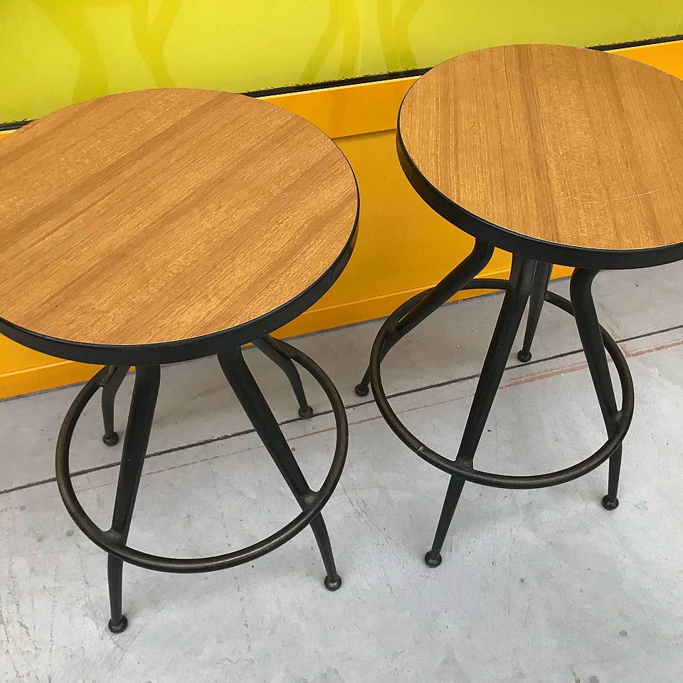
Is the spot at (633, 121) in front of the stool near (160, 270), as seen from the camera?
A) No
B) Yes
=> A) No
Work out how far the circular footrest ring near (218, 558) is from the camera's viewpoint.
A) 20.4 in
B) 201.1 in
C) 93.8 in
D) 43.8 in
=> D) 43.8 in
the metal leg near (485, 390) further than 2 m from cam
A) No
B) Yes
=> A) No
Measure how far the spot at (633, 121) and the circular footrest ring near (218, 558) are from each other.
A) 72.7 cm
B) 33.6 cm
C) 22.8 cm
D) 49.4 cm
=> A) 72.7 cm
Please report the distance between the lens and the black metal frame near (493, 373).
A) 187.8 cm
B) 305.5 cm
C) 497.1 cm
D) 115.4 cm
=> D) 115.4 cm
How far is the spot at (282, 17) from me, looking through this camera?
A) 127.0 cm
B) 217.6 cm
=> A) 127.0 cm
